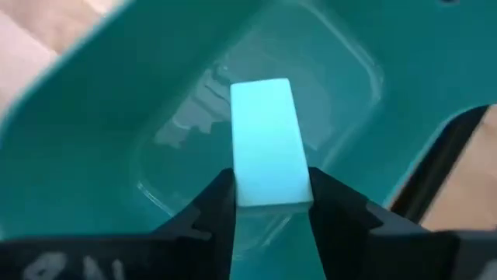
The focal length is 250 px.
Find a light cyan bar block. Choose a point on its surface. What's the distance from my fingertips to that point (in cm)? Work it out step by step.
Where the fingertips would meet: at (271, 180), depth ≈ 10.9 cm
Light cyan bar block: at (264, 140), depth ≈ 10.5 cm
Ahead = object depth - fingertip depth = 10.5 - 10.9 = -0.4 cm
Right of the fingertips ≈ -0.3 cm
Down from the fingertips ≈ -1.8 cm
Distance = sqrt(ahead^2 + right^2 + down^2) = sqrt((-0.4)^2 + (-0.3)^2 + (-1.8)^2) = 1.9 cm
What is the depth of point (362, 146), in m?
0.217
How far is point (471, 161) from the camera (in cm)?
27.5
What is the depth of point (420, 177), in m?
0.261
